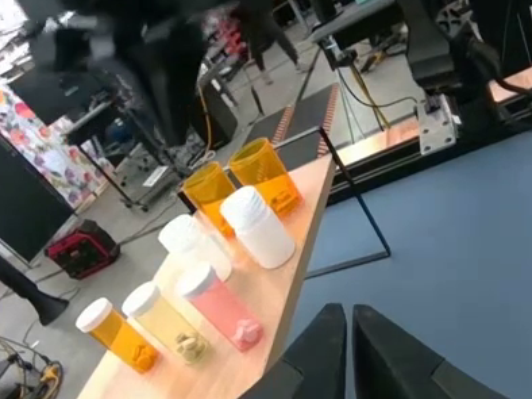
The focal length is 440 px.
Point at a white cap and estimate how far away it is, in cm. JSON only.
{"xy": [141, 300], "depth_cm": 28.4}
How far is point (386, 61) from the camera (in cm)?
338.4
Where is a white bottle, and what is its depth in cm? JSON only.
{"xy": [265, 237], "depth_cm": 33.5}
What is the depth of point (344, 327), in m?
0.089
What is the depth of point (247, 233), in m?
0.330
